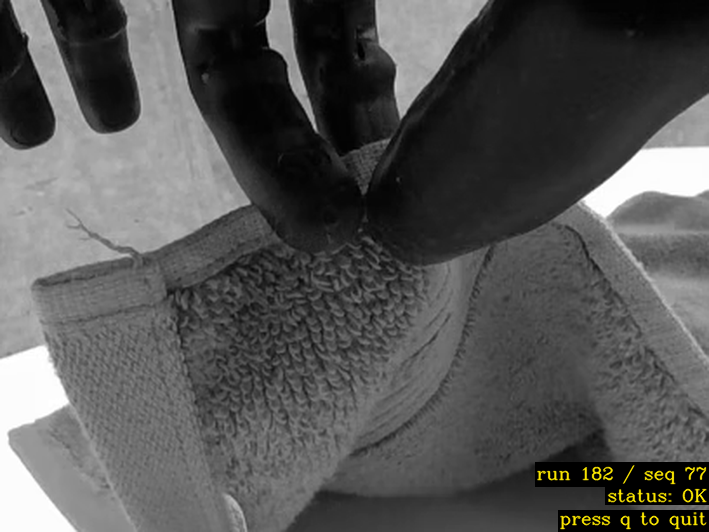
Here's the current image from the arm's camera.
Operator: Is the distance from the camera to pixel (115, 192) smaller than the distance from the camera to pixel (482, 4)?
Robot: yes
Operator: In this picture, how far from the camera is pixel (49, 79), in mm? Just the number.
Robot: 604
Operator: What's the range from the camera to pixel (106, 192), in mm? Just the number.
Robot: 642
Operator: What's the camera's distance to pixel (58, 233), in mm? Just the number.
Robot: 622
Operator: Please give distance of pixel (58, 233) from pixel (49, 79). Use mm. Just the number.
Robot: 137
